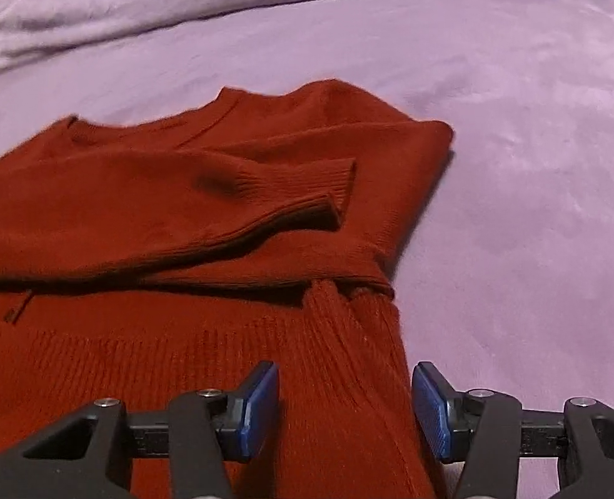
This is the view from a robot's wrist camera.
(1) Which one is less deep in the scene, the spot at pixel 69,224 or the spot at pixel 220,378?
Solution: The spot at pixel 220,378 is the nearer one.
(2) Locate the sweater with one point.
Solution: 149,214
